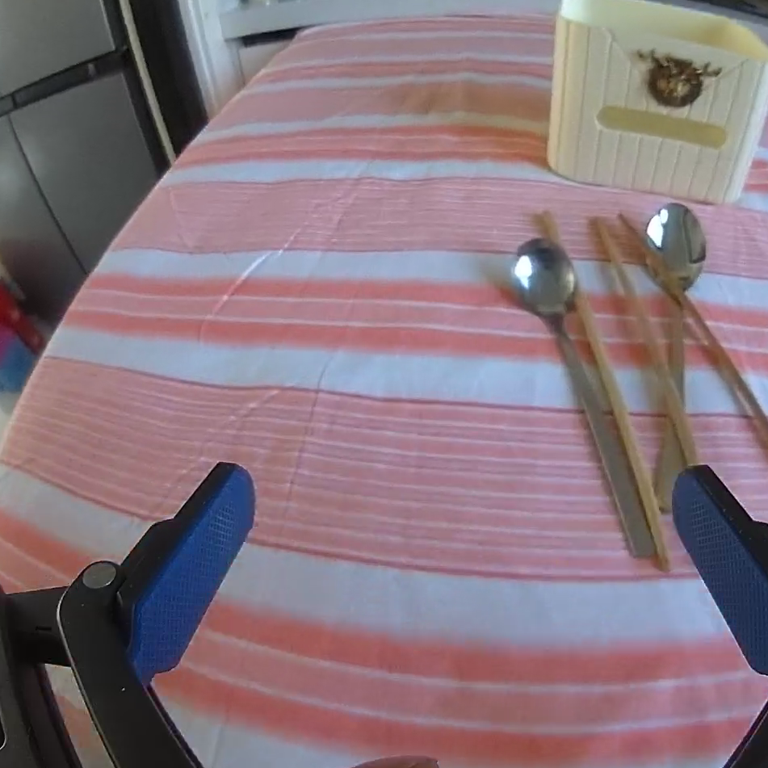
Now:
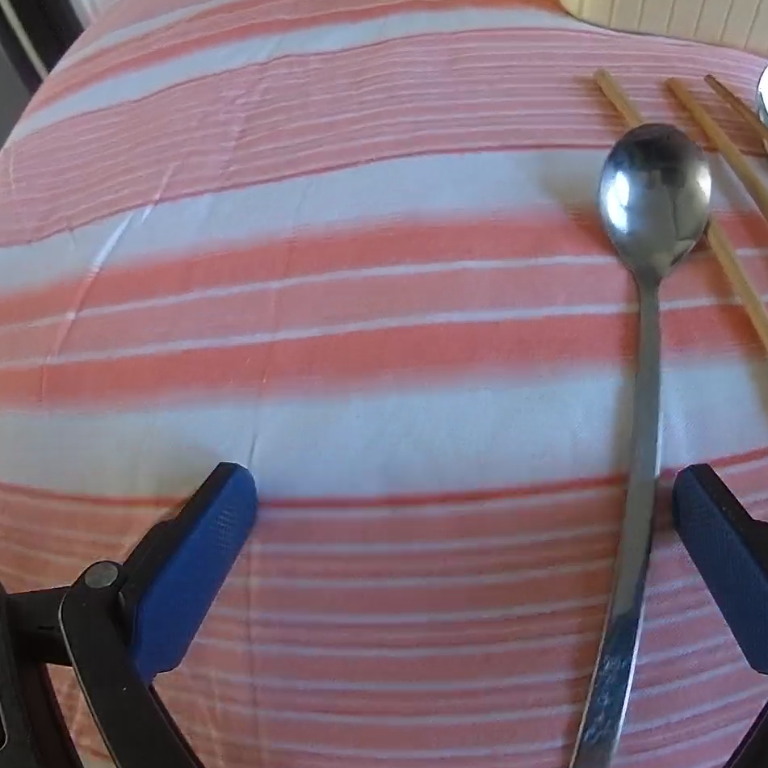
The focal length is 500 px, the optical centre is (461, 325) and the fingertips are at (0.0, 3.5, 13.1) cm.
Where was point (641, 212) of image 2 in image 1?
[531, 286]
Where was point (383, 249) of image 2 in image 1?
[407, 292]
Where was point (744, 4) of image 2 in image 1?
[665, 163]
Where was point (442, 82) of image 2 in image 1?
[458, 210]
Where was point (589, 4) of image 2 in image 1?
[562, 164]
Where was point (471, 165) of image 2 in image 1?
[461, 258]
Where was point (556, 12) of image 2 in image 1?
[542, 168]
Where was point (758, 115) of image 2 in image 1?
[645, 239]
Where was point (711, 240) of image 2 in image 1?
[578, 306]
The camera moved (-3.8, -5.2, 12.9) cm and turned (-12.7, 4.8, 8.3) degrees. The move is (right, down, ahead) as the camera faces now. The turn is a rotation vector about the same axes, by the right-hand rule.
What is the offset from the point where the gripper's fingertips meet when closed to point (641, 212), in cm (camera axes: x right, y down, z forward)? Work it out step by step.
Same point in image 1: (531, 286)
Lens distortion: small
Without the rotation = (531, 286) rotated by (12.7, -4.8, -8.3) degrees = (476, 165)
Disparity in x = 476 − 641 = -165 px
Pixels from centre = 476 − 461 = 15 px
Depth = (focal length × move right − pixels from centre × move ahead) ÷ disparity = (500 × (-3.8) − 15 × 12.9) ÷ (-165) = (-1900 − 193.5) ÷ (-165) = -2093.5 ÷ (-165) = 12.7 cm
Right of the camera ≈ 4.9 cm
Down from the camera ≈ -3.1 cm
From the fingertips = (right, down, depth) − fingertips = (4.9, -3.1, 12.7) − (0.0, 3.5, 13.1) = (4.9, -6.6, -0.4) cm
Would closing now pinch that exact spot? no
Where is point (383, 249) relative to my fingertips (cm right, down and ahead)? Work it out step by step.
Same point in image 1: (407, 292)
Lens distortion: small
Without the rotation = (407, 292) rotated by (12.7, -4.8, -8.3) degrees = (348, 188)
Disparity in y = 188 − 249 = -61 px
Pixels from centre = 188 − 325 = -137 px
Depth = (focal length × move down − pixels from centre × move ahead) ÷ disparity = (500 × (-5.2) − (-137) × 12.9) ÷ (-61) = (-2600 − (-1767.3)) ÷ (-61) = -832.7 ÷ (-61) = 13.7 cm
Right of the camera = (x − centre x) × depth ÷ focal length = (383 − 461) × 13.7 ÷ 500 = -2.1 cm
Down from the camera = (y − centre y) × depth ÷ focal length = (249 − 325) × 13.7 ÷ 500 = -2.1 cm
From the fingertips = (right, down, depth) − fingertips = (-2.1, -2.1, 13.7) − (0.0, 3.5, 13.1) = (-2.1, -5.6, 0.6) cm
Would closing now pinch that exact spot? no
